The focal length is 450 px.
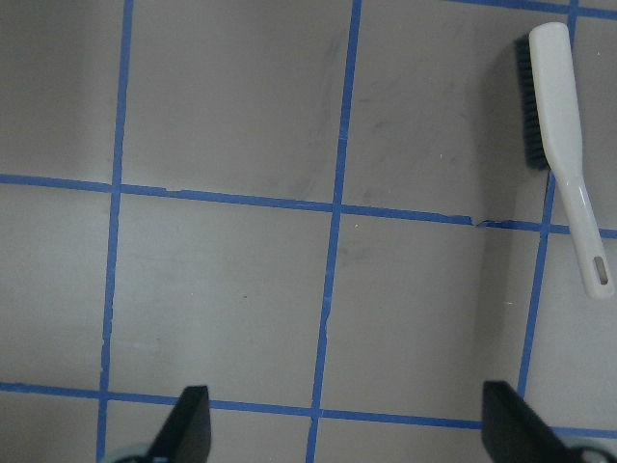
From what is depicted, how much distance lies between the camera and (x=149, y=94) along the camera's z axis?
1.575 feet

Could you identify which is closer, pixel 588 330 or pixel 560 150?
pixel 560 150

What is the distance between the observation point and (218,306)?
50.7 centimetres

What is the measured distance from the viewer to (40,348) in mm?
507

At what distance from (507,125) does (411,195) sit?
0.130 meters

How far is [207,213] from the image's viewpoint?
1.626ft

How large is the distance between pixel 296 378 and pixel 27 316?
31.3cm

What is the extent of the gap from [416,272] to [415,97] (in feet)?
0.637

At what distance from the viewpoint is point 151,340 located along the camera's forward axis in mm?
509

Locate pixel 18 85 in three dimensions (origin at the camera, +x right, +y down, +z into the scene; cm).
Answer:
(-31.7, -15.3, 47.5)

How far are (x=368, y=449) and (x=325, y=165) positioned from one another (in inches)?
13.30

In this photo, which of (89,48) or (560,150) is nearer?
(560,150)

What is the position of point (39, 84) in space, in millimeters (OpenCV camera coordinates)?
(-295, -154, 475)

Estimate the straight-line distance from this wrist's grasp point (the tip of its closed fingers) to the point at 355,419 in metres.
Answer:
0.400

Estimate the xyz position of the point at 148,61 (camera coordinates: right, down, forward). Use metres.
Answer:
(-0.177, -0.179, 0.477)

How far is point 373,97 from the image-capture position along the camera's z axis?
1.597 feet

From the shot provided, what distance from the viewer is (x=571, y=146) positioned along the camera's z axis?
44.2 centimetres

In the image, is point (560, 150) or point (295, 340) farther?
point (295, 340)

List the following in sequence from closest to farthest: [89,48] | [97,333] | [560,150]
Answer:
1. [560,150]
2. [89,48]
3. [97,333]

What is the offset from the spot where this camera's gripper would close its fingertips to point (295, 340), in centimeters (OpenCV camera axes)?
(-3.2, 6.9, 35.3)

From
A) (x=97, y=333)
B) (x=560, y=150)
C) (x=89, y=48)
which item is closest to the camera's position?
(x=560, y=150)

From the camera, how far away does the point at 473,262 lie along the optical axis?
507 mm

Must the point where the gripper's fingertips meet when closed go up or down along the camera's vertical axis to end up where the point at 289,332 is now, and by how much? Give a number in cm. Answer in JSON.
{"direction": "down", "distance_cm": 5.9}

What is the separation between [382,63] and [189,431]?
44.5cm

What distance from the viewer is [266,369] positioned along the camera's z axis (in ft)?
1.690

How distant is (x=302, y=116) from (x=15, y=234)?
0.343 m

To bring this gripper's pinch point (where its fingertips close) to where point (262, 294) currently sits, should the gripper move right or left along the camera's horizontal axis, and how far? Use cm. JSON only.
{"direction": "left", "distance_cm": 6.9}
